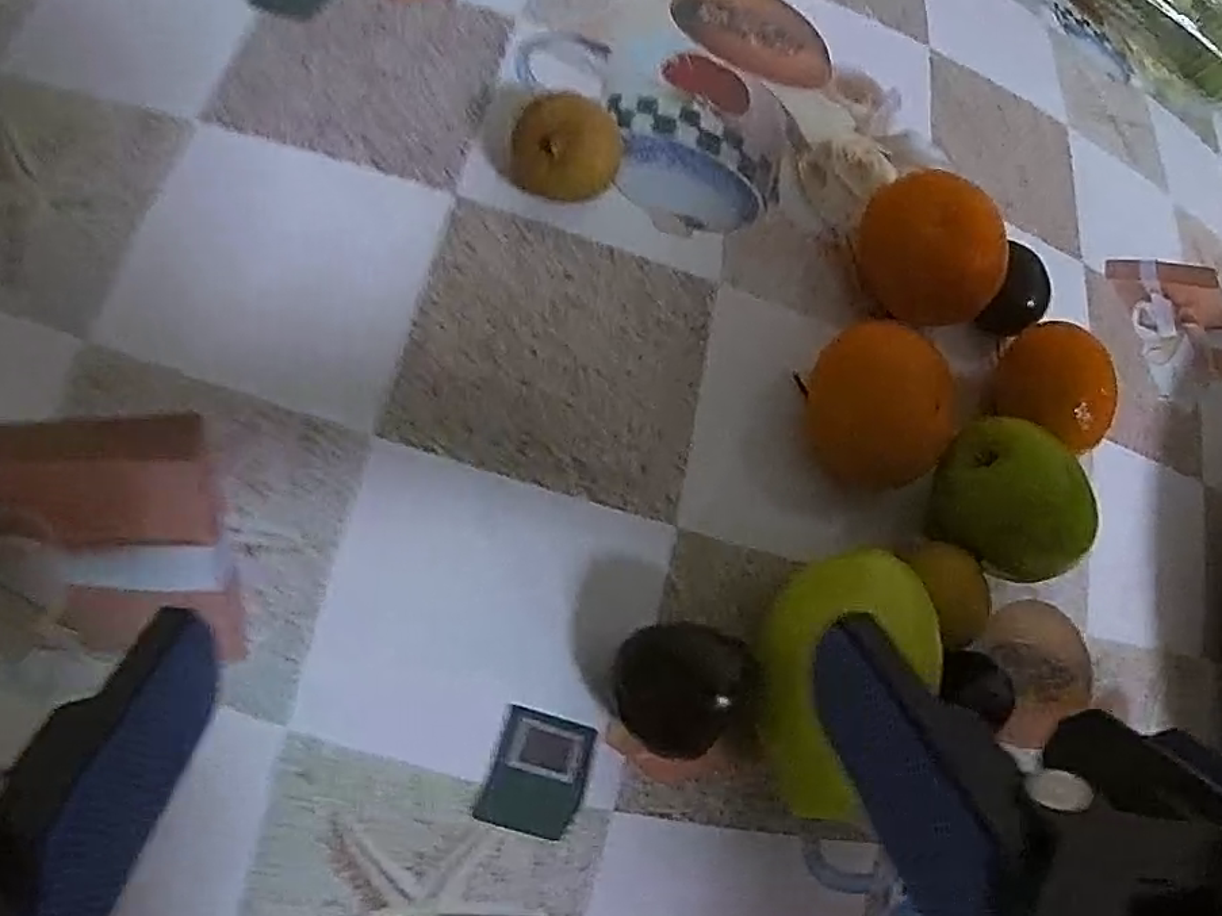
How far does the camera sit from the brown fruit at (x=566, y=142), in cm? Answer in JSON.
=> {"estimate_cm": 18}
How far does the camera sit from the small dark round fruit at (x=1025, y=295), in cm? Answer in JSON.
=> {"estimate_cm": 20}
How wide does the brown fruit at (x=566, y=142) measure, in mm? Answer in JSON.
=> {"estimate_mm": 25}
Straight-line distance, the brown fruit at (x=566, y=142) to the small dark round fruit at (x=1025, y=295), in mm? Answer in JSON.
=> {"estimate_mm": 134}
